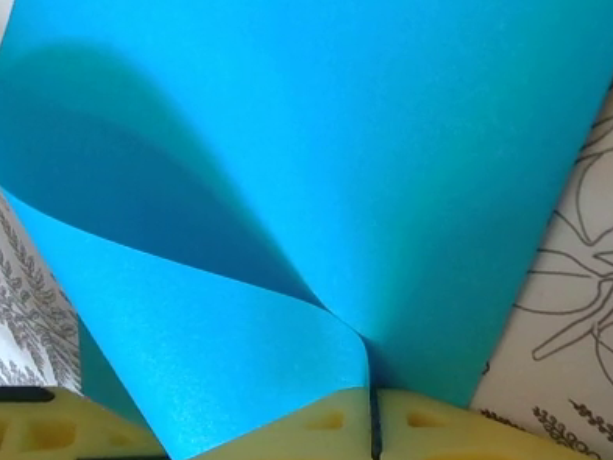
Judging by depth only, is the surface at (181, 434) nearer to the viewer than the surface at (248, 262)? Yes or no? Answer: No
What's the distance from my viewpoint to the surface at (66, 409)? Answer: Around 14.9 centimetres
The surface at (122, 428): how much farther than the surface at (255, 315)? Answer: Around 4.7 centimetres
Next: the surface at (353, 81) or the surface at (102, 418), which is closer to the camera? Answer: The surface at (353, 81)
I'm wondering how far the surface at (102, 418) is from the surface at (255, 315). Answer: Around 6.9 centimetres
